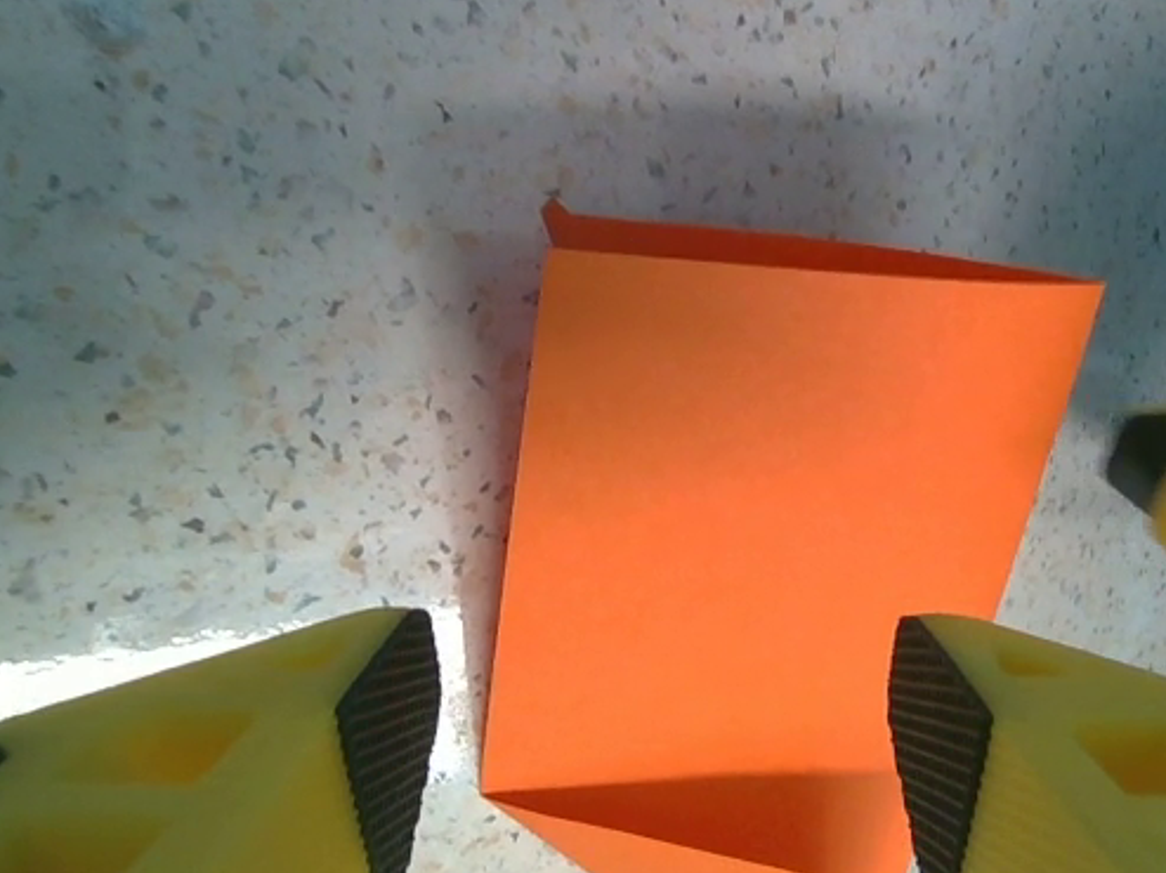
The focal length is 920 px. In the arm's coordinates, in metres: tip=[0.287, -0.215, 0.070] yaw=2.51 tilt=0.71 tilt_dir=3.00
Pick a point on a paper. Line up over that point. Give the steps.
Paper: pixel (768, 510)
Spot straight below the gripper: (427, 489)
Gap right in the image ~ 0.044 m
Gap up in the image ~ -0.005 m
Image right, in the arm's axes = (cos(yaw), sin(yaw)) = (cos(2.51), sin(2.51)) = (-0.807, 0.590)
Image up, in the arm's axes = (-sin(yaw), cos(yaw)) = (-0.590, -0.807)
Move = gap right * image right + gap up * image up = 0.044 * (-0.807, 0.590) + (-0.005) * (-0.590, -0.807) = (-0.033, 0.030) m
Target = tip + move = (0.287, -0.215) + (-0.033, 0.030) = (0.254, -0.185) m
Distance to move = sqrt((-0.033)**2 + 0.030**2) = 0.045 m
Lined up already (within 0.02 m)? 0.045 >= 0.02, so no
